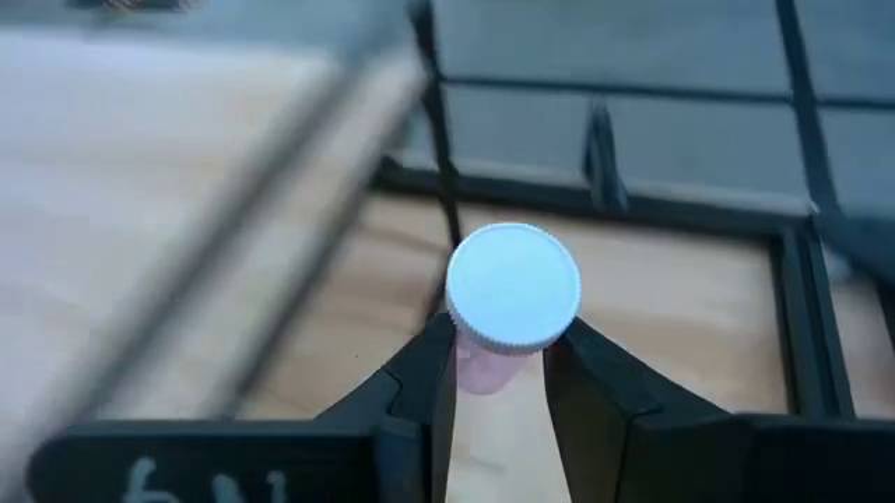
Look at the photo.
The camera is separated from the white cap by 85 mm.
